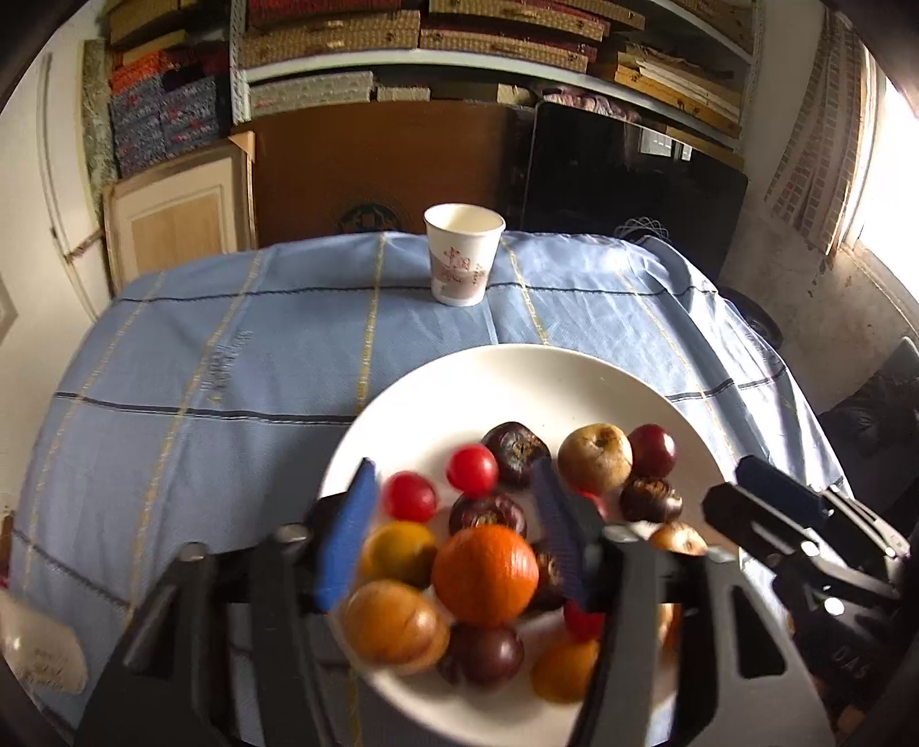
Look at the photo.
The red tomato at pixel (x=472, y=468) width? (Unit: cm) 2.7 cm.
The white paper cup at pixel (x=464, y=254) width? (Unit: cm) 6.0 cm.
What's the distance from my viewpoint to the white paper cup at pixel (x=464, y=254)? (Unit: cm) 29.5 cm.
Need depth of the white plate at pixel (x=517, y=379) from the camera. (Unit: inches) 9.8 in.
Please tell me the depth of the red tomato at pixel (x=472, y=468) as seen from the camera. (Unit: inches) 7.0 in.
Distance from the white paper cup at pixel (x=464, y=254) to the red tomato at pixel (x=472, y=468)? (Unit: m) 0.194 m.
